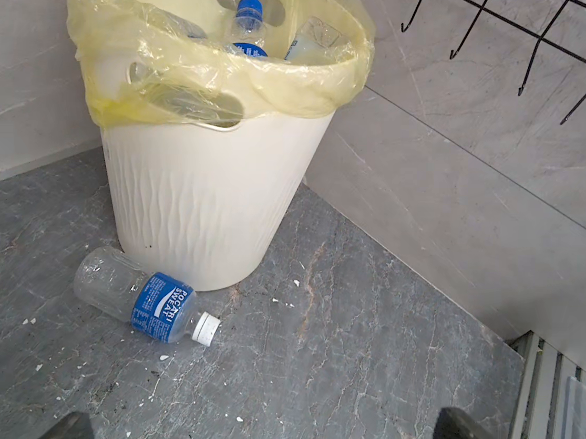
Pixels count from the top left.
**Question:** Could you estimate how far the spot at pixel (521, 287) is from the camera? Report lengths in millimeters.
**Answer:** approx. 584 millimeters

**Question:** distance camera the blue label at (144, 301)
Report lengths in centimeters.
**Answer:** approx. 35.6 centimeters

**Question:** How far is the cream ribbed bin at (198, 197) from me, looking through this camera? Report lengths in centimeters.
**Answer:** approx. 32.7 centimeters

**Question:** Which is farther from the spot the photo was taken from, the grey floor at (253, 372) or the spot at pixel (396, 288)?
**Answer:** the spot at pixel (396, 288)

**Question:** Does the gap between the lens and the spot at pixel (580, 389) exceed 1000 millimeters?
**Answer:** no

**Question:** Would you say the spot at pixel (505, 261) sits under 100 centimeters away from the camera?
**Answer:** yes

